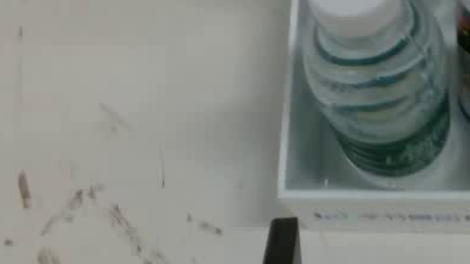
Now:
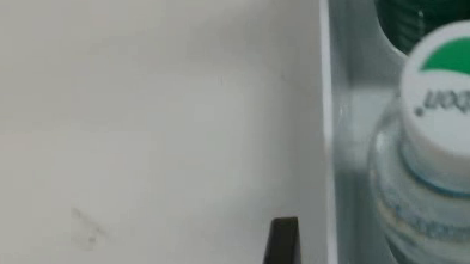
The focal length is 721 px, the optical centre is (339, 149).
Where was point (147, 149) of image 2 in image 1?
[163, 62]
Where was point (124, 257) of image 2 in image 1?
[137, 143]
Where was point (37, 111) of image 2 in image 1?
[79, 27]
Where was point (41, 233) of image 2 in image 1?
[74, 121]
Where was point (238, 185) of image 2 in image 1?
[231, 94]
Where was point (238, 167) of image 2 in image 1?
[233, 81]
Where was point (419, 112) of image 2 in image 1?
out of view
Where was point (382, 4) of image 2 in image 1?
out of view
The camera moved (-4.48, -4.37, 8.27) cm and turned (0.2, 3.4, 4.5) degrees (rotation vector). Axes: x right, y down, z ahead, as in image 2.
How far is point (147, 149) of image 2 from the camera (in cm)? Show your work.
Same point in image 1: (163, 62)
Lens distortion: small
Corrected for the turn = (163, 62) rotated by (-0.2, -3.4, -4.5) degrees = (111, 79)
Shift in y = 79 - 149 = -70 px
Pixels from centre = 79 - 149 = -70 px
Depth = (focal length · move down - pixels from centre · move ahead) / shift = (721 · (-4.37) - (-70) · 8.27) / (-70) = (-3150.77 - (-578.9)) / (-70) = -2571.87 / (-70) = 36.7 cm
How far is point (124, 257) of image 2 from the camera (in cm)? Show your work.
Same point in image 1: (137, 143)
Lens distortion: small
Corrected for the turn = (137, 143) rotated by (-0.2, -3.4, -4.5) degrees = (90, 163)
Shift in y = 163 - 257 = -94 px
Pixels from centre = 163 - 149 = 14 px
Depth = (focal length · move down - pixels from centre · move ahead) / shift = (721 · (-4.37) - 14 · 8.27) / (-94) = (-3150.77 - 115.78) / (-94) = -3266.55 / (-94) = 34.8 cm
